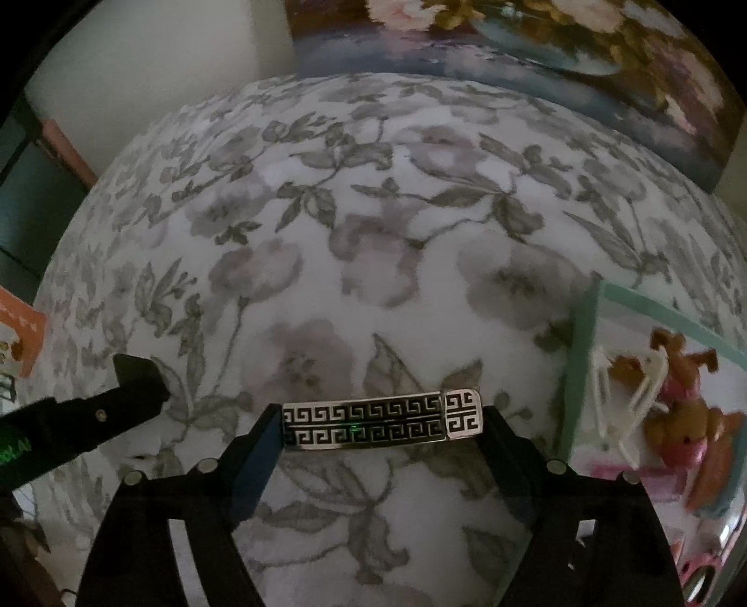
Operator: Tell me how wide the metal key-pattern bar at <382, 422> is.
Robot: 1.9 centimetres
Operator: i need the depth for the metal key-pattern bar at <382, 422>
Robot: 10.5 centimetres
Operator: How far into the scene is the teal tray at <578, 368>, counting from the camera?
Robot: 10.0 centimetres
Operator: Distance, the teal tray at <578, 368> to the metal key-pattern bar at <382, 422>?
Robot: 8.6 centimetres
